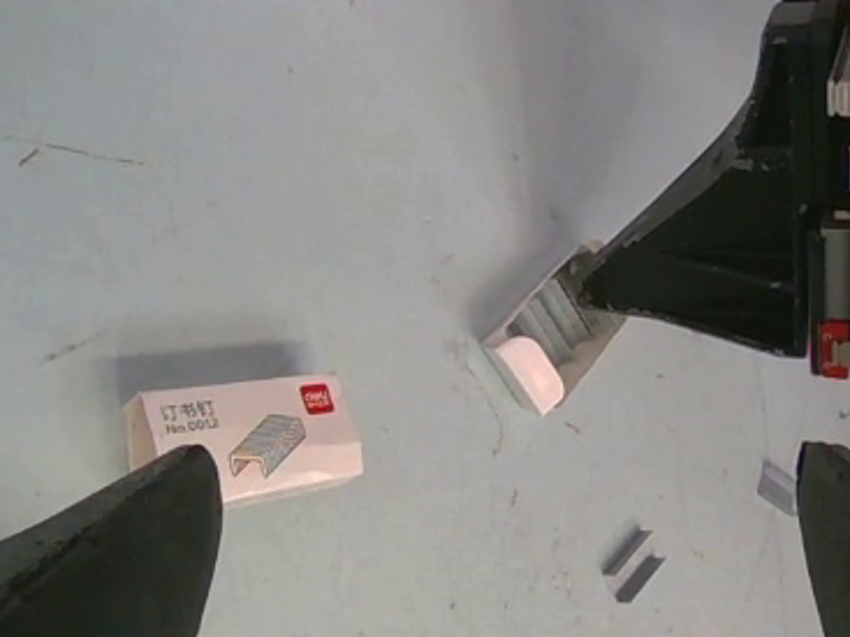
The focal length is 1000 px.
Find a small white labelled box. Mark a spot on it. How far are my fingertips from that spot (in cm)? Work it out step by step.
Where the fingertips would meet: pixel (506, 467), depth ≈ 14.9 cm
Small white labelled box: pixel (269, 427), depth ≈ 25.1 cm
Forward = object depth - fingertip depth = 25.1 - 14.9 = 10.2 cm
Right of the fingertips ≈ -6.1 cm
Down from the fingertips ≈ 0.2 cm
Total distance = √(forward² + right² + down²) = √(10.2² + (-6.1)² + 0.2²) = 11.9 cm
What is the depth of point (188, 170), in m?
0.27
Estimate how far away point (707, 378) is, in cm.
41.1
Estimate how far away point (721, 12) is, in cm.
45.4
